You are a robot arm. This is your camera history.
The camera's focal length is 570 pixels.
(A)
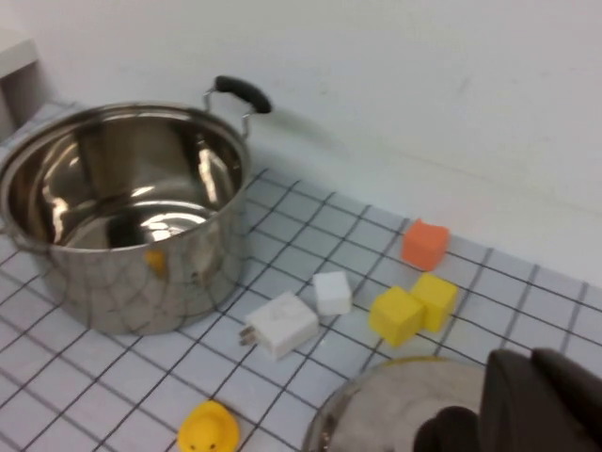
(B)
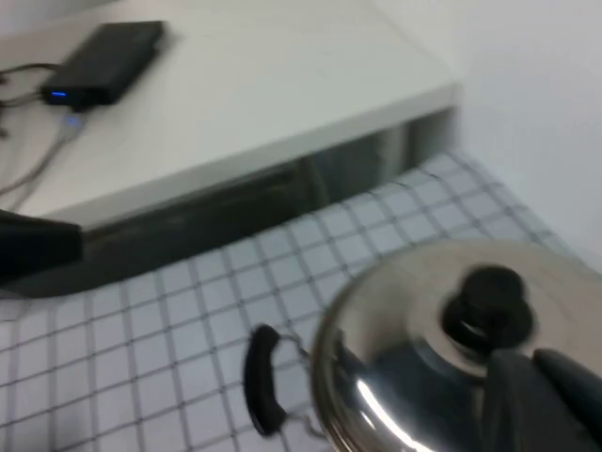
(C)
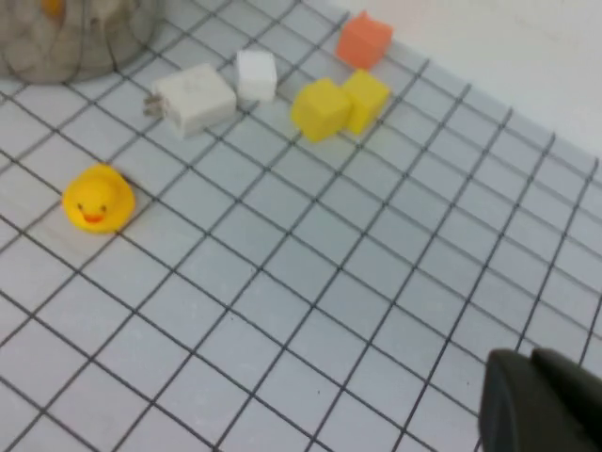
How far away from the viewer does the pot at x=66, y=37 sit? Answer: 41.6 cm
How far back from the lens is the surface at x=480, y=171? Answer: 52.8 cm
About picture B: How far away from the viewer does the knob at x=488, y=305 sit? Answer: 32.8 cm
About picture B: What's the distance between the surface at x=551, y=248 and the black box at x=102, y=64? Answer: 65.4 cm
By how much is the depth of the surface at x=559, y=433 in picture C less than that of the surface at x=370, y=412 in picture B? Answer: 27.1 cm
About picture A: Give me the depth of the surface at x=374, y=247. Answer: 62.1 cm
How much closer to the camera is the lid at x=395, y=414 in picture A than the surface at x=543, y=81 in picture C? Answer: 10.1 cm
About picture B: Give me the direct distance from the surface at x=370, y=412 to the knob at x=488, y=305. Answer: 9.9 cm
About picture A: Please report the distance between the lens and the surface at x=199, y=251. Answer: 48.3 cm
